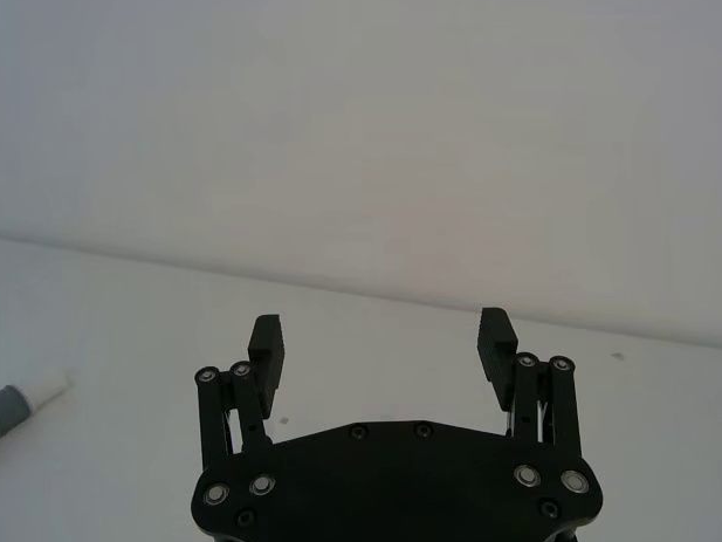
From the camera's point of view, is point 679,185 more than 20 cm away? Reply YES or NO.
YES.

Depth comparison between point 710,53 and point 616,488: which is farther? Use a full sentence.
Of point 710,53 and point 616,488, the camera is farther from point 710,53.

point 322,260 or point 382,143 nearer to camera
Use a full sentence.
Comparing point 322,260 and point 382,143, the smaller distance from the camera belongs to point 382,143.

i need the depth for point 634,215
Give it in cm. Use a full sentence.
Measured from the camera, point 634,215 is 39.8 cm away.

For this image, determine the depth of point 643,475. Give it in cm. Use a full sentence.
From where the picture was taken, point 643,475 is about 29.9 cm away.

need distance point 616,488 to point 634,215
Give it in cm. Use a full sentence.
As the crow flies, point 616,488 to point 634,215 is 22.9 cm.

